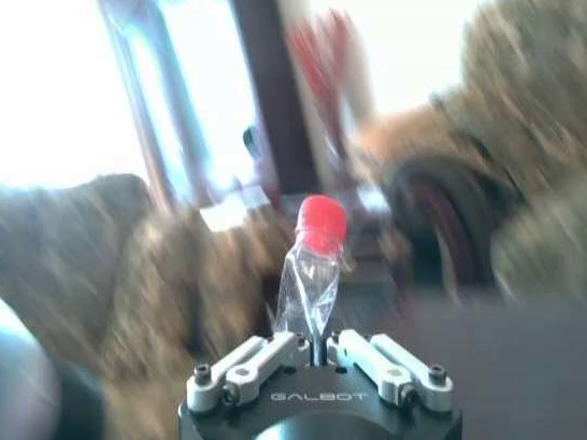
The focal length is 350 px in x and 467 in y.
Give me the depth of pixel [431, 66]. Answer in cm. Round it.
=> 186 cm
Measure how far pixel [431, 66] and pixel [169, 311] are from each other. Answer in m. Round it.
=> 1.62 m
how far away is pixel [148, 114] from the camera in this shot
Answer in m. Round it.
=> 3.24 m
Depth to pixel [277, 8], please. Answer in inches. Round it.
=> 94 in
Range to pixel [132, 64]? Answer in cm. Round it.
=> 317 cm
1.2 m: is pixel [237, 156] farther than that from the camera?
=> Yes
